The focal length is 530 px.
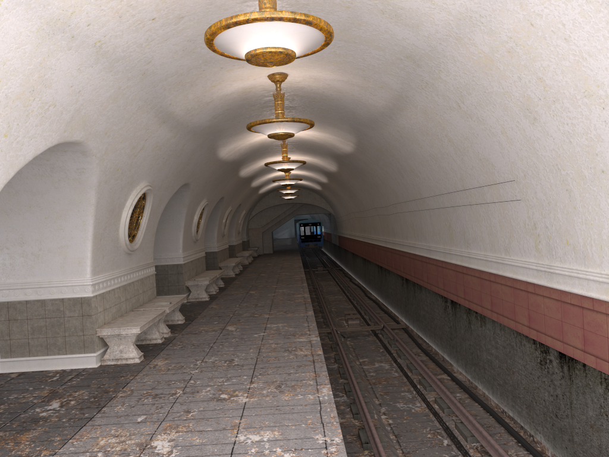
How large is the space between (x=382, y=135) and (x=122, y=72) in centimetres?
549

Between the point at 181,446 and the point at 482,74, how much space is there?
4429 millimetres

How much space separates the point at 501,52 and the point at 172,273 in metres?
10.3

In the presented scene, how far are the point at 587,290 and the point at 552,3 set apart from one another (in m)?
2.70

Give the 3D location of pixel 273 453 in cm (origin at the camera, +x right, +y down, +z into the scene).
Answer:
(-25, 179, 419)

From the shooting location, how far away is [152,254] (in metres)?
10.4

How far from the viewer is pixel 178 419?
200 inches

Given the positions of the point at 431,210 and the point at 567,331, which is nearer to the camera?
the point at 567,331

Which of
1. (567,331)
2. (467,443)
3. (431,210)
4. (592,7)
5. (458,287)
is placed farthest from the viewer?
(431,210)

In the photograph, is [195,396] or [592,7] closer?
[592,7]

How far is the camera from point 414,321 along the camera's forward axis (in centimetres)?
1309

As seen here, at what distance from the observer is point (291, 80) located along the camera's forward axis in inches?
317

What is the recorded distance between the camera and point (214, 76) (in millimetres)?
7112

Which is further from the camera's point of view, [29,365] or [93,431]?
[29,365]

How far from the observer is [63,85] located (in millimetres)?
4801

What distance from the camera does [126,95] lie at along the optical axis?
5.99m

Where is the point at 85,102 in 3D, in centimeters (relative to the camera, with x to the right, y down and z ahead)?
(-222, -128, 534)

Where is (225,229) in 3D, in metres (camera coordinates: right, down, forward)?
(-3.17, 0.04, 21.23)

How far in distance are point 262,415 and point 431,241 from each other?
6.44 m

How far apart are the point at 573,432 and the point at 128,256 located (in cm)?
690

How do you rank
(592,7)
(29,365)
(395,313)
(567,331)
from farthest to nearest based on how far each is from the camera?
(395,313), (29,365), (567,331), (592,7)

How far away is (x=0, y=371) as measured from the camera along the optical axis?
284 inches

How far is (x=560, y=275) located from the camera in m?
5.50
